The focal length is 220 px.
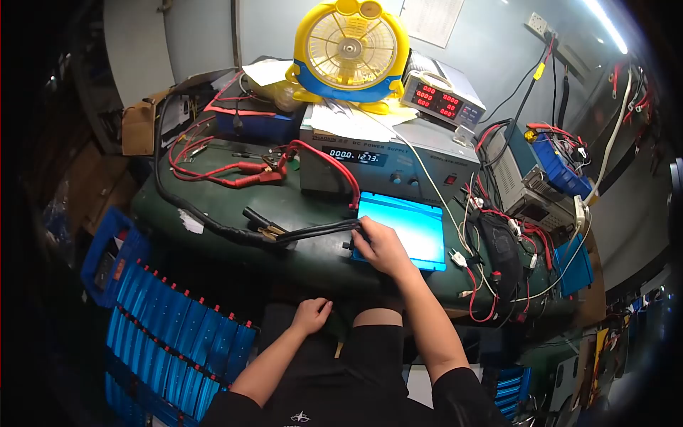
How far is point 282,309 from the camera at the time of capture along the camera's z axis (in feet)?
1.922

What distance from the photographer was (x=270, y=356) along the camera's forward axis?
0.419 m

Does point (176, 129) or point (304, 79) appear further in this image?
point (176, 129)

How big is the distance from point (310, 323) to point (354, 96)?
0.544 meters

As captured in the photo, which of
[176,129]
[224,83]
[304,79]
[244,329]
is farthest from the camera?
[224,83]

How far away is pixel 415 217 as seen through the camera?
1.766 feet

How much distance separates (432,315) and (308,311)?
0.997 feet

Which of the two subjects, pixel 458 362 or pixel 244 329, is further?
pixel 244 329

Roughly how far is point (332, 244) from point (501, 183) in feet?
2.401

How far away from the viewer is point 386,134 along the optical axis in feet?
1.417

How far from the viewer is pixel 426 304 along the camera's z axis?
0.357m

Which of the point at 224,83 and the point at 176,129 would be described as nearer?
the point at 176,129

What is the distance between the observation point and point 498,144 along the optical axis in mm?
782

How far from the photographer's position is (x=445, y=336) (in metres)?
0.325

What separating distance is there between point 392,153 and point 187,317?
0.858 m

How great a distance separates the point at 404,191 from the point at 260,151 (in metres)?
0.462

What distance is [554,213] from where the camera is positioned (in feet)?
2.007

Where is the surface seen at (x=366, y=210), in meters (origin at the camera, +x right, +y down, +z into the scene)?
(0.036, -0.011, 0.539)

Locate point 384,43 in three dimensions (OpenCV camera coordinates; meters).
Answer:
(0.083, -0.433, 0.420)

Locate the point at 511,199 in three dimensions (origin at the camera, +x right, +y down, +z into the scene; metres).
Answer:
(0.604, -0.058, 0.662)

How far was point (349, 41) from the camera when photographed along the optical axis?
33.3 centimetres

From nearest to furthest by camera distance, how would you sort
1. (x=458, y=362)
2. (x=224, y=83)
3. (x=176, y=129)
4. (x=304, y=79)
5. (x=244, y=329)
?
(x=458, y=362) → (x=304, y=79) → (x=244, y=329) → (x=176, y=129) → (x=224, y=83)

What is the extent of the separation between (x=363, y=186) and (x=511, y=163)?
0.633m
